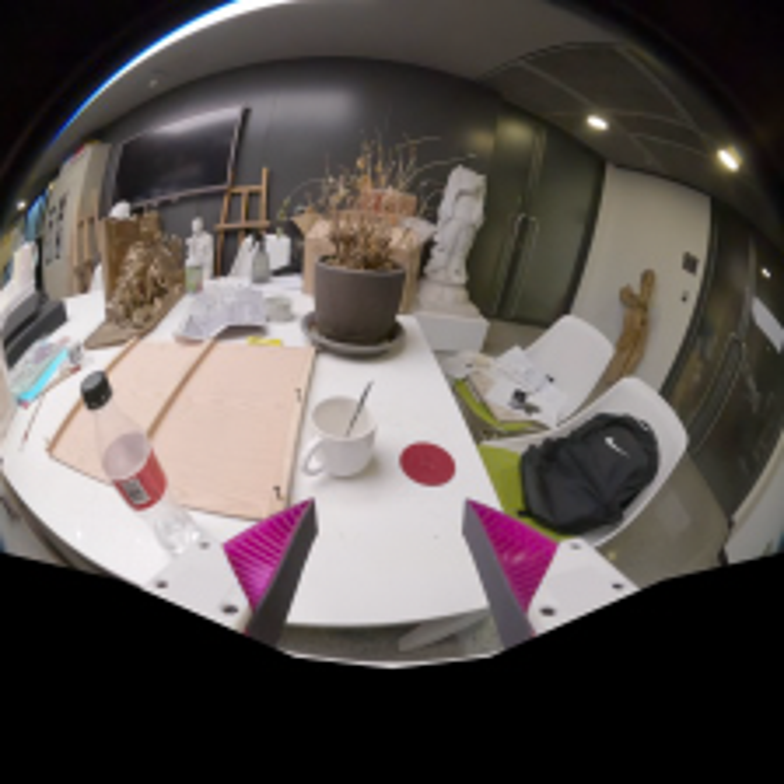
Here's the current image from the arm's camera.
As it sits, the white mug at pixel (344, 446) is 0.088 m tall.
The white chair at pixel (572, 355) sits 1.193 m from the camera.
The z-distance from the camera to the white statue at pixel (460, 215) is 2.039 m.
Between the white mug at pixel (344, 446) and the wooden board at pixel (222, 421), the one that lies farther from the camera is the wooden board.
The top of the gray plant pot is 0.185 m above the table.
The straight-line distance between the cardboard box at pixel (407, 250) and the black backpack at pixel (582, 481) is 0.845 m.
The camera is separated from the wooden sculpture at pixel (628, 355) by 2.474 m.
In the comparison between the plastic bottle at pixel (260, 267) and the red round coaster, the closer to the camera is the red round coaster.
